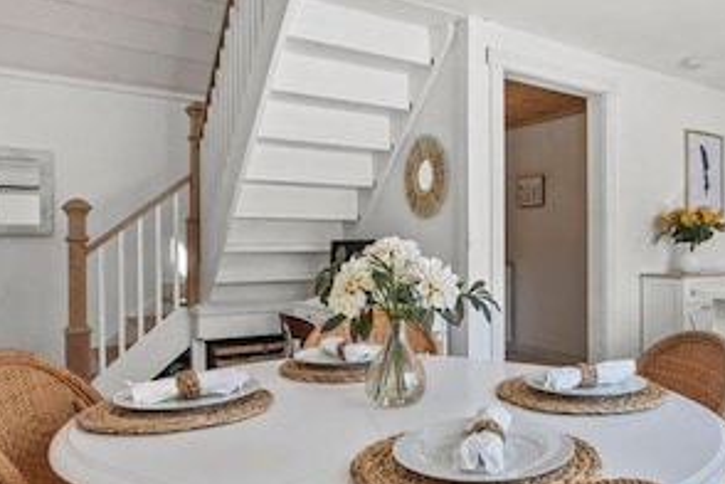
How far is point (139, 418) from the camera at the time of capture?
140 cm

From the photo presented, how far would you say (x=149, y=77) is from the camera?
17.4 ft

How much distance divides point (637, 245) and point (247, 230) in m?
2.31

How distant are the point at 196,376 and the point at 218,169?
2813 millimetres

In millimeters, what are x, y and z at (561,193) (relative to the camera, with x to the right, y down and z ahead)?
(1740, -423, 5722)

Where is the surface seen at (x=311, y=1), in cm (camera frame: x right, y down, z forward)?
(-19, -105, 309)

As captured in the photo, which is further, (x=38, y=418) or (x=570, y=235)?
(x=570, y=235)

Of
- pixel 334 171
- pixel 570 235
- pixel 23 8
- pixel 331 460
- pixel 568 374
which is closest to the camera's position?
pixel 331 460

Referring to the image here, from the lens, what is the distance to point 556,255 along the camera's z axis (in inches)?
226

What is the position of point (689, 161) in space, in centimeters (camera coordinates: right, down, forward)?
(213, -53, 413)

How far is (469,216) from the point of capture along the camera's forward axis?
329 cm

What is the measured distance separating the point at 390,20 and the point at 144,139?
8.74 feet

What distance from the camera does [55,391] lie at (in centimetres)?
169

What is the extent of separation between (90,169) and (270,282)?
5.21 ft

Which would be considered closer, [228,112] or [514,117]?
[228,112]

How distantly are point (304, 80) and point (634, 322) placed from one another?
2.34 m

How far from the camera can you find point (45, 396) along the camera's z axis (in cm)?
166

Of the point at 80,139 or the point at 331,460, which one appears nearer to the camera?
the point at 331,460

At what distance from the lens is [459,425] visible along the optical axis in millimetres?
1125

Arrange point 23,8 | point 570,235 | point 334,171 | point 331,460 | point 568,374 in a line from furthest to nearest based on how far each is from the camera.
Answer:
point 570,235
point 23,8
point 334,171
point 568,374
point 331,460

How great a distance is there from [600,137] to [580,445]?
314cm

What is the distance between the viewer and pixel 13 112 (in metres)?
5.02

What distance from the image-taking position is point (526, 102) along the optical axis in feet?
18.0
